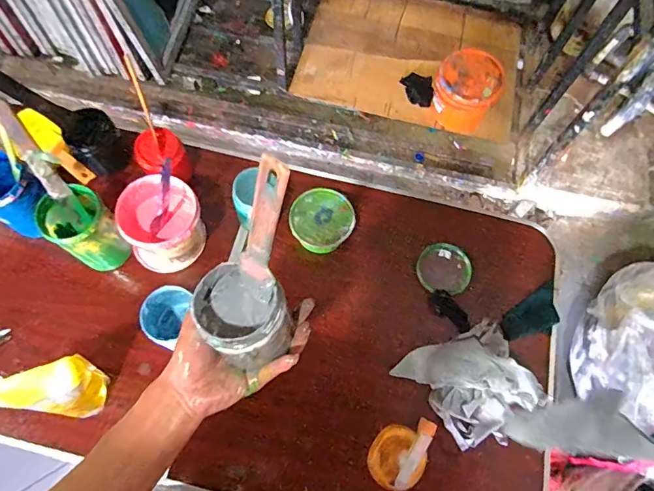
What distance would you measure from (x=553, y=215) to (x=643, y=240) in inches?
11.91

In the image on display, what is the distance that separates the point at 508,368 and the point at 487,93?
1.044m

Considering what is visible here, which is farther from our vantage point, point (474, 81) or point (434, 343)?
point (474, 81)

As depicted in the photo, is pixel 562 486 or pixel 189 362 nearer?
pixel 189 362

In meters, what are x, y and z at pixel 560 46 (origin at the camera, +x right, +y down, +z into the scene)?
(0.783, -0.667, 1.519)

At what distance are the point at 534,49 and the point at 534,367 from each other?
1.394m

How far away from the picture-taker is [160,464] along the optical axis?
41.4 cm

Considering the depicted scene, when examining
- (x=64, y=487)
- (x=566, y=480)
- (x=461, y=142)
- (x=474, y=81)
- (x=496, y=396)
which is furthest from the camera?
(x=461, y=142)

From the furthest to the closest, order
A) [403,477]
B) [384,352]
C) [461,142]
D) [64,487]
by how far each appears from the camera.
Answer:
[461,142]
[384,352]
[403,477]
[64,487]

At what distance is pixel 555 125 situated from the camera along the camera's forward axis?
164.5 centimetres

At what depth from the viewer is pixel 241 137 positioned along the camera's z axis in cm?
162.9

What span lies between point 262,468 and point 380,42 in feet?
5.142

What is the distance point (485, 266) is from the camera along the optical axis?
853 mm

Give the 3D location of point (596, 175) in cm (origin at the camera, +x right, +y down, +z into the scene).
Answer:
(92.6, -24.1, 155.8)

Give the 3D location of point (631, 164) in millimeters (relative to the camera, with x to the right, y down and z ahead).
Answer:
(1087, -290, 1620)

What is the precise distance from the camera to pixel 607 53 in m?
1.555

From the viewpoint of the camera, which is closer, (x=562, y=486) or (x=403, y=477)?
(x=403, y=477)

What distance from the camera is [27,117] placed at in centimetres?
85.8

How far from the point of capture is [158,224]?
0.741m

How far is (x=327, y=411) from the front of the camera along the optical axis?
0.782 m

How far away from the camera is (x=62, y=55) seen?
172.4cm

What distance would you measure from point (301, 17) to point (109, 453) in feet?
5.853

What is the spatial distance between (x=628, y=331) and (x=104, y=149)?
124.5 centimetres
